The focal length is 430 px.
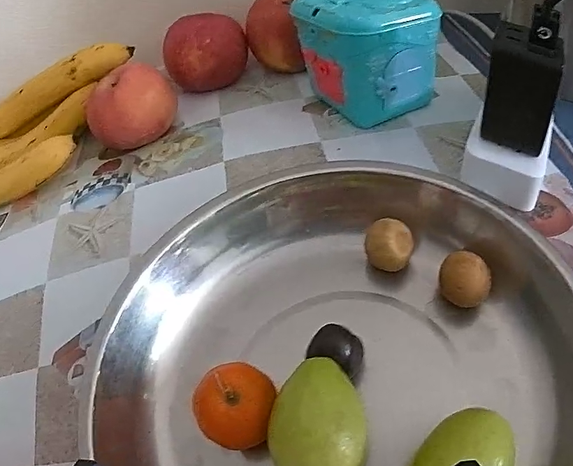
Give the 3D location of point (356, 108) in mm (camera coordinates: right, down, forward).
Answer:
(47, -87, 284)

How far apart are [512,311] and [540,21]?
0.146 metres

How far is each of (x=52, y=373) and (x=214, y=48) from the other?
0.273 metres

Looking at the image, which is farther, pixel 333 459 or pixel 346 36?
pixel 346 36

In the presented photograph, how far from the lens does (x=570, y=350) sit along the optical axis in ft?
0.505

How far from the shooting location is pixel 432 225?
215 millimetres

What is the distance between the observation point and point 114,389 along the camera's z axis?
0.177 meters

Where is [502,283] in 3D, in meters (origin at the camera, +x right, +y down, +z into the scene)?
(0.106, 0.019, 0.191)

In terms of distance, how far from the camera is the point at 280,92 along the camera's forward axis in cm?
34.4

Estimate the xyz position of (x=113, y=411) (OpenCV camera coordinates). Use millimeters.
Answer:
(-80, 77, 171)

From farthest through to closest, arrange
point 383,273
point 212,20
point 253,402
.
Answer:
point 212,20
point 383,273
point 253,402

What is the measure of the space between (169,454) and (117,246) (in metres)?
0.142

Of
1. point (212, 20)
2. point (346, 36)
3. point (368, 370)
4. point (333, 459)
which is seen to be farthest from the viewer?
point (212, 20)

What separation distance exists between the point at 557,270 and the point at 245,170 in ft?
0.645

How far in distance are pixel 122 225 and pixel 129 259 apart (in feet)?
0.107

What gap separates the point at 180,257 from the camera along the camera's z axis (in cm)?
21.6

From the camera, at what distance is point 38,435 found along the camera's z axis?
193 mm

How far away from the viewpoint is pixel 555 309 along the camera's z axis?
166mm

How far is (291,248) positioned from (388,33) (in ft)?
0.471

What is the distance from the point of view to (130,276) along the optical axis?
205mm

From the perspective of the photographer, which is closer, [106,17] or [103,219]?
[103,219]

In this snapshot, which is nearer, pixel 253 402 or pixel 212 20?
pixel 253 402

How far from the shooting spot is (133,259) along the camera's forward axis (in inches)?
10.06
